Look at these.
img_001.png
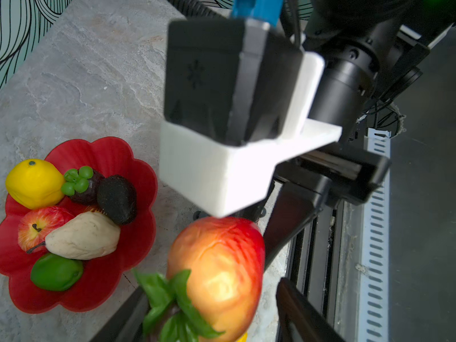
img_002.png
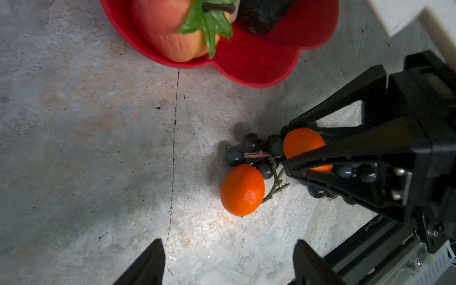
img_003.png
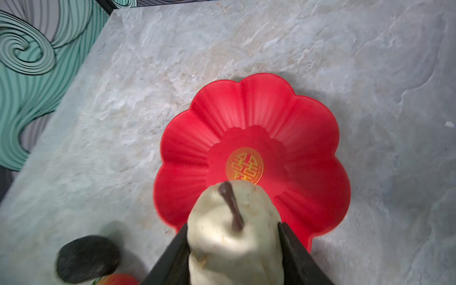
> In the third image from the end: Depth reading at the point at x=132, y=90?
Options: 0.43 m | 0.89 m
0.43 m
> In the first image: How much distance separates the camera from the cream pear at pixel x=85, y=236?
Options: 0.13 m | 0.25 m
0.25 m
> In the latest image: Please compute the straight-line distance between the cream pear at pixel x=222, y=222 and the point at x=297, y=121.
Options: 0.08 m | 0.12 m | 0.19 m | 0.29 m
0.19 m
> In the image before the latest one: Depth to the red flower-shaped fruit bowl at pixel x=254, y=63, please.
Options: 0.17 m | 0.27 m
0.17 m
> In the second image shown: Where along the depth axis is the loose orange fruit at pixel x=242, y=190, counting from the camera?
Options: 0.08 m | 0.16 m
0.16 m
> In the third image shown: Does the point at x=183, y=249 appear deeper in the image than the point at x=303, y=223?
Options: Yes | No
No
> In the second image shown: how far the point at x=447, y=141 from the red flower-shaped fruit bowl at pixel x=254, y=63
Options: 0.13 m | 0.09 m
0.13 m
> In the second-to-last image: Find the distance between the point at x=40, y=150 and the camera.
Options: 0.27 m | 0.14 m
0.14 m
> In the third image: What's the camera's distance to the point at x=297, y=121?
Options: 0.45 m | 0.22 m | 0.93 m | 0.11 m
0.22 m
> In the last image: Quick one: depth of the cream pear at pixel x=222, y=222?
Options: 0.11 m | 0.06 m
0.06 m
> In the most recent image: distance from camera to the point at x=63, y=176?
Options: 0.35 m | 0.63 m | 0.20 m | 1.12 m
0.35 m
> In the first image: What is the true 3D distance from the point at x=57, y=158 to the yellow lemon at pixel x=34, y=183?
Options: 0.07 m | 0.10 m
0.07 m
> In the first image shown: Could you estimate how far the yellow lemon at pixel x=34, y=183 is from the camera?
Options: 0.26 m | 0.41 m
0.26 m
